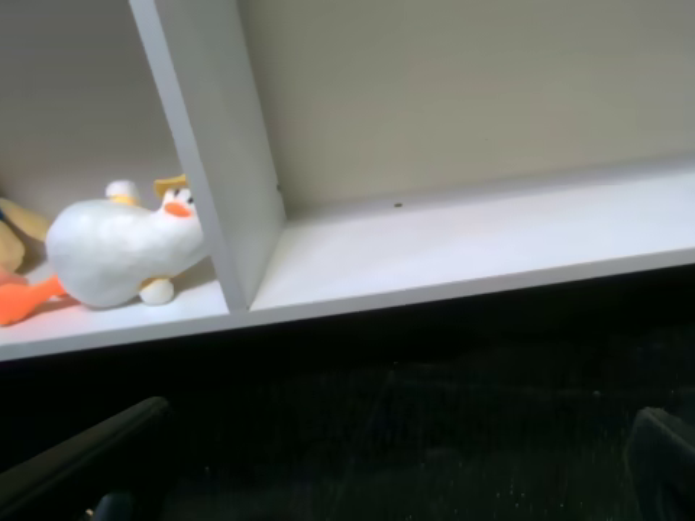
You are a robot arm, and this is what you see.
Of two statements, 'the white duck is left of the centre' and 'the white duck is right of the centre', which is false, the first or the second?
The second.
Would you agree or disagree that, from the camera's view, the white duck is not on the gripper's left?
Disagree.
